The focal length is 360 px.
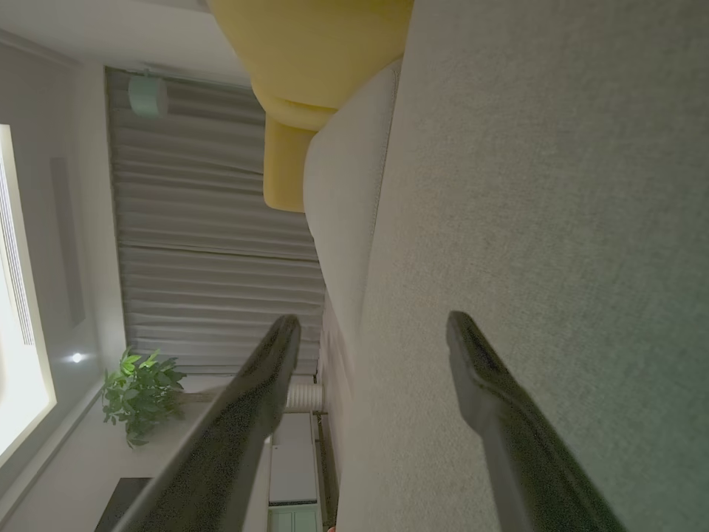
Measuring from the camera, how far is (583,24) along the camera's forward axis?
13.6 centimetres

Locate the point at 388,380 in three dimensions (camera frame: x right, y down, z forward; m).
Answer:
(0.028, 0.096, 0.296)

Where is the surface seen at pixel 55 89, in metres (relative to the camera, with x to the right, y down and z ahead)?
(-2.450, -1.445, 3.086)

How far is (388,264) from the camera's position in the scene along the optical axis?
0.330 m

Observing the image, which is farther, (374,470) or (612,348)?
(374,470)

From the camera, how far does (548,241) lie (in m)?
0.143

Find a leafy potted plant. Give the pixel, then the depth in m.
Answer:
(138, 391), 3.169 m

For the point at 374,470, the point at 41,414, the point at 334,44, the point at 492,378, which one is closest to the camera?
the point at 492,378

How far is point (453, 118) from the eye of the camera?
0.232 m

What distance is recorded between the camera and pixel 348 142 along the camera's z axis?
2.536 feet

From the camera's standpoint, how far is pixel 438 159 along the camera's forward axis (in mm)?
247

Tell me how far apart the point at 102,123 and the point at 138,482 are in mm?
3018

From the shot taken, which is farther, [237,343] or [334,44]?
[237,343]

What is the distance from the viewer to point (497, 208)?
0.176 metres

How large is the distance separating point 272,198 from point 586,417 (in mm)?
2925

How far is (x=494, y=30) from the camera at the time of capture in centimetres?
19.6

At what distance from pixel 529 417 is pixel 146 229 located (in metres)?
4.194

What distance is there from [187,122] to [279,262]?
154.5 centimetres
